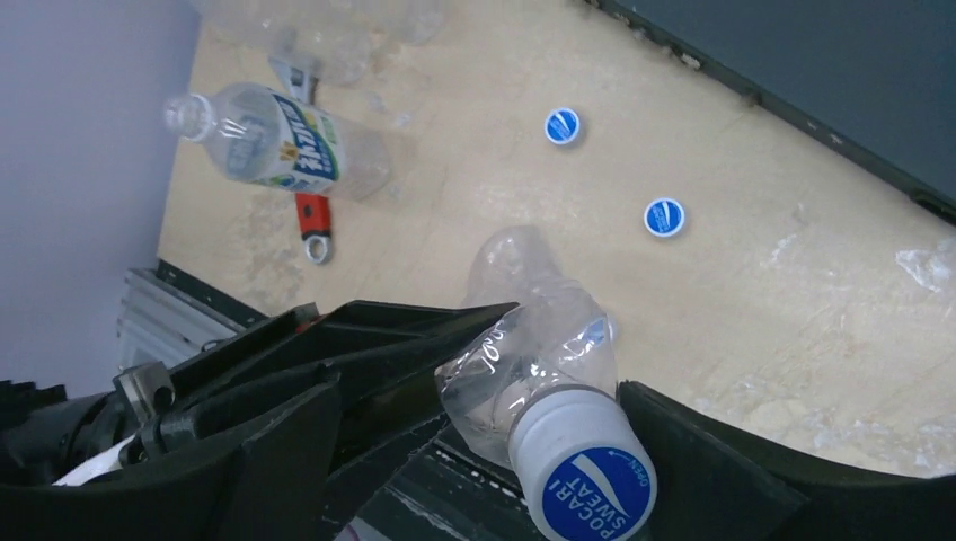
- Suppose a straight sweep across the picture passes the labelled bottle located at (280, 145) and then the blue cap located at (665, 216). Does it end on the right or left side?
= right
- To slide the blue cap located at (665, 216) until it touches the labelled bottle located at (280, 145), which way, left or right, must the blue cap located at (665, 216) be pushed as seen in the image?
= left
